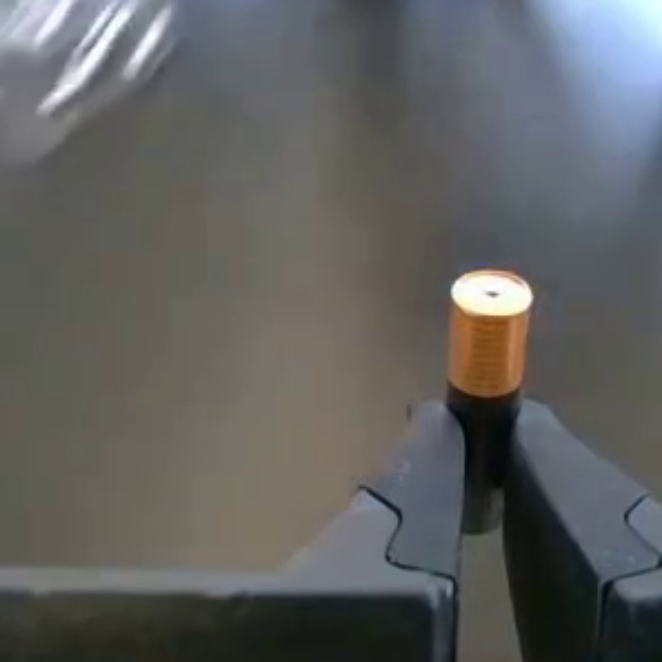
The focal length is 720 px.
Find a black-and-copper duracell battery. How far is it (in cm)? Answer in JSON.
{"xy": [489, 294], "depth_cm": 9.7}
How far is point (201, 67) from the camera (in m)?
0.539
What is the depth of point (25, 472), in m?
0.371
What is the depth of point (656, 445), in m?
0.386
